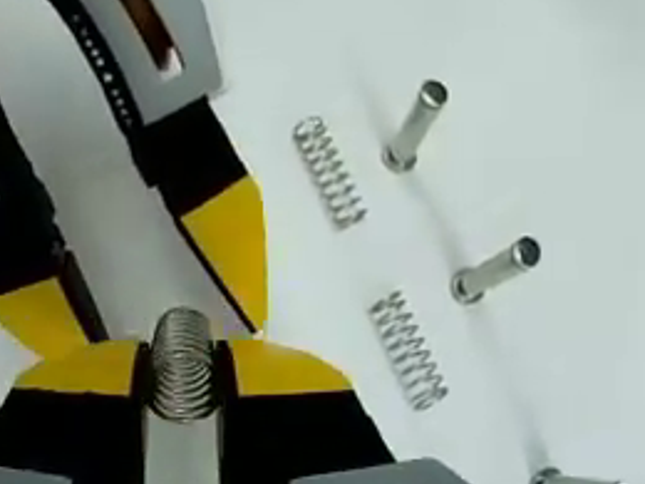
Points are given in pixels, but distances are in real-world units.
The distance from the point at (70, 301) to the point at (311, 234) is 4.9 in.
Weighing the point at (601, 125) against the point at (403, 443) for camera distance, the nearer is the point at (403, 443).
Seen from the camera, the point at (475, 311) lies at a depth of 9.1 in.
